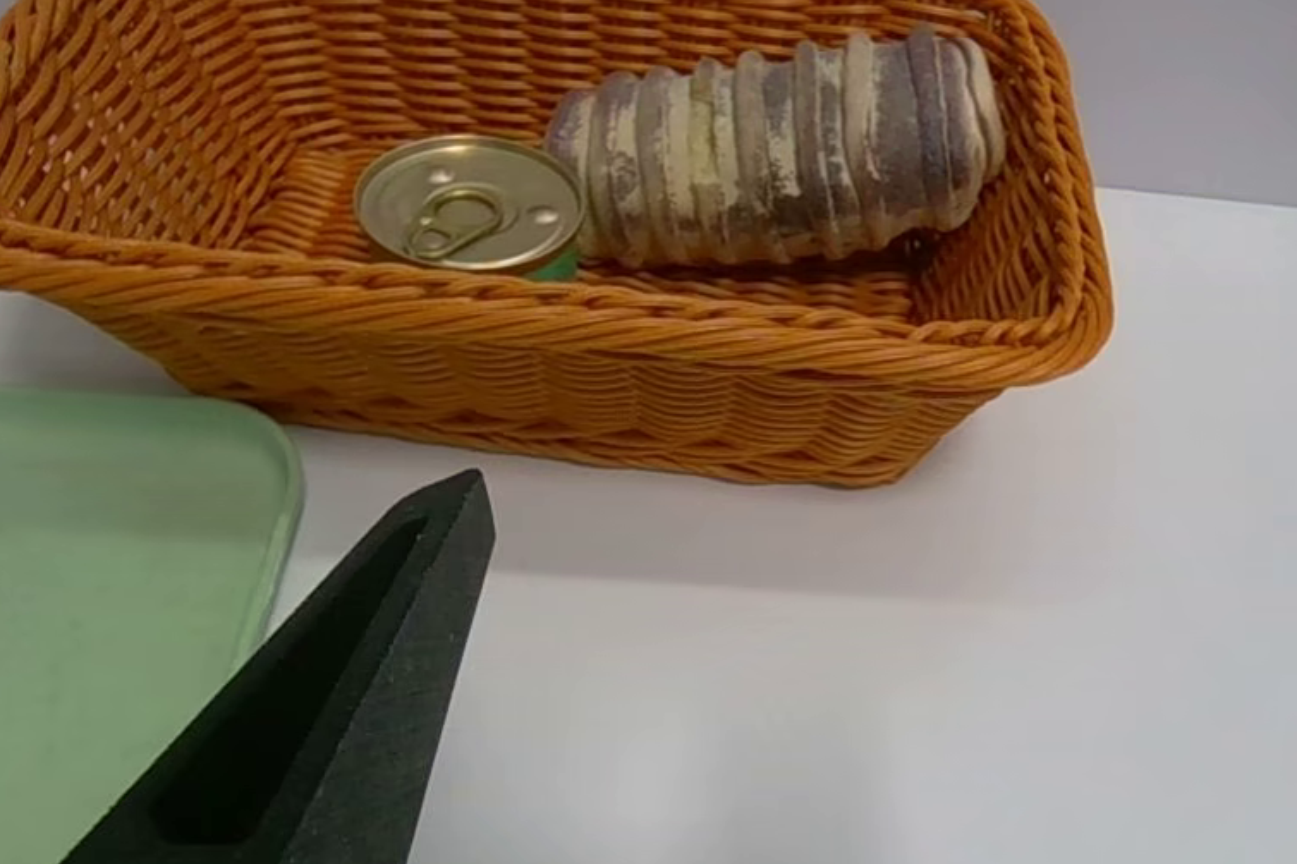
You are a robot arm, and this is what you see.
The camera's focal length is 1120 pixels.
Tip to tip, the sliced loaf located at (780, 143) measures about 5.3 inches.
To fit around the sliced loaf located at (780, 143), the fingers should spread 2.6 inches.
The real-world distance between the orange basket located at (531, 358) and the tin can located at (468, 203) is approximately 3.3 inches.
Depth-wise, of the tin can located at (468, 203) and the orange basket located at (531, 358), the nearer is the orange basket.
